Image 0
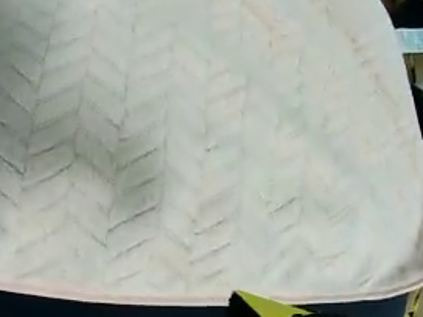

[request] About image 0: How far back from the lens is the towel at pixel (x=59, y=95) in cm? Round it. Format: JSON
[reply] {"estimate_cm": 18}
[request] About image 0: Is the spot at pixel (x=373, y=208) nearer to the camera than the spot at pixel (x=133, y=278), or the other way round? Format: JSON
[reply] {"estimate": "spot at pixel (x=133, y=278)"}
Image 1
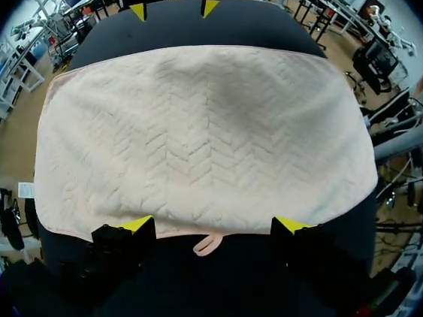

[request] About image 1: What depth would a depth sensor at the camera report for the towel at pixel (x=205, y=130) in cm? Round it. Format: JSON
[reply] {"estimate_cm": 19}
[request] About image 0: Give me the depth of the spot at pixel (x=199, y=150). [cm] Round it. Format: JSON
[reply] {"estimate_cm": 20}
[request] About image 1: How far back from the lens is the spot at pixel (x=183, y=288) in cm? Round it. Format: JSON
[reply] {"estimate_cm": 14}
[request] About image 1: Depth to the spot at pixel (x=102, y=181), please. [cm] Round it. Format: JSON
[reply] {"estimate_cm": 16}
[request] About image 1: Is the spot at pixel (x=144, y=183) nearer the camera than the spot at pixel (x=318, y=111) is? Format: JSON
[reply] {"estimate": true}
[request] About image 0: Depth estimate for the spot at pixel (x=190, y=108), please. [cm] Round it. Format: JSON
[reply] {"estimate_cm": 21}
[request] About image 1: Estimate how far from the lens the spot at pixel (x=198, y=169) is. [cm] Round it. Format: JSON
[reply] {"estimate_cm": 18}
